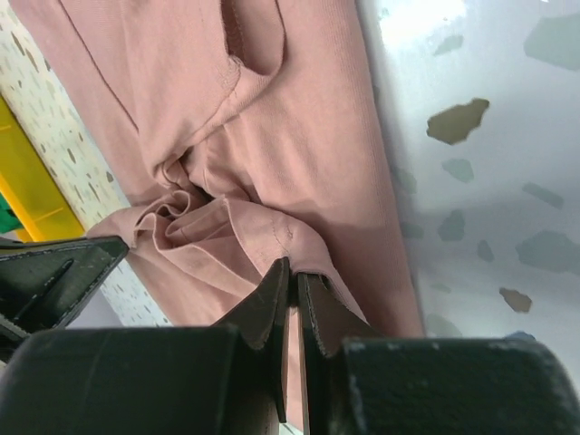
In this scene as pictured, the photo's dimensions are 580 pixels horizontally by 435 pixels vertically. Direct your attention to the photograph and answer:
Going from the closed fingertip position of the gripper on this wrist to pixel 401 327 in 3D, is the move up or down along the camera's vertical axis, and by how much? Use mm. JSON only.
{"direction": "down", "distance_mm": 29}

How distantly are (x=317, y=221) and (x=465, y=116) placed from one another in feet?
0.24

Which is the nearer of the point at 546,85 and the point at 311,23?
the point at 546,85

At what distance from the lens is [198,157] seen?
19.0 centimetres

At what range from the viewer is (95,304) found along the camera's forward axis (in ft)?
2.44

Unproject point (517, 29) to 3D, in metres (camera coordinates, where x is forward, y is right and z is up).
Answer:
(0.085, 0.054, 0.047)

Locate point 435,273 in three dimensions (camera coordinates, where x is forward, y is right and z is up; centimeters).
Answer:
(13.9, 5.4, -2.0)

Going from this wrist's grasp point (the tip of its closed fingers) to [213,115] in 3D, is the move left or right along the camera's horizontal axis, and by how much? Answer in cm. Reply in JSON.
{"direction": "left", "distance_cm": 3.6}

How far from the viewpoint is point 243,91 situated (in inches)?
5.37

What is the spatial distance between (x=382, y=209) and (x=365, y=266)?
0.099 feet

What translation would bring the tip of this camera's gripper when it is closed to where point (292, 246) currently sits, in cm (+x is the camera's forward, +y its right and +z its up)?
(-0.1, -0.1, 0.8)

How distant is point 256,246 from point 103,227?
0.497 feet

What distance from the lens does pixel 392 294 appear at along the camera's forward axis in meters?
0.15

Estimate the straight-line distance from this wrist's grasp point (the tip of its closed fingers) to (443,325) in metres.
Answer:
0.07

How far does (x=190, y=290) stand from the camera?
233mm

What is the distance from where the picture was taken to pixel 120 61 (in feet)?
0.62

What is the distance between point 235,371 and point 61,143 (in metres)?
0.46

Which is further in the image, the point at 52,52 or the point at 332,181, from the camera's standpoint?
the point at 52,52

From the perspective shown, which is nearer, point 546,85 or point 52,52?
point 546,85

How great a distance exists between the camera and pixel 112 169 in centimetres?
25.3

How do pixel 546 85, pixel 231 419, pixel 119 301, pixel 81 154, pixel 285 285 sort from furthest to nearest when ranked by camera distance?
pixel 119 301 > pixel 81 154 > pixel 285 285 > pixel 546 85 > pixel 231 419

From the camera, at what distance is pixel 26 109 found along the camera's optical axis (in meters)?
0.42

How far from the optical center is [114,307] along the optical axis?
28.99 inches

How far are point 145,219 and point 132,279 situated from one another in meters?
0.32

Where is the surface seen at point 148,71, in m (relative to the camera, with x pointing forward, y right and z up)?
(0.170, -0.072, 0.073)

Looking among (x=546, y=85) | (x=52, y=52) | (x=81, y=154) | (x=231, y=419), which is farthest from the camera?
(x=81, y=154)
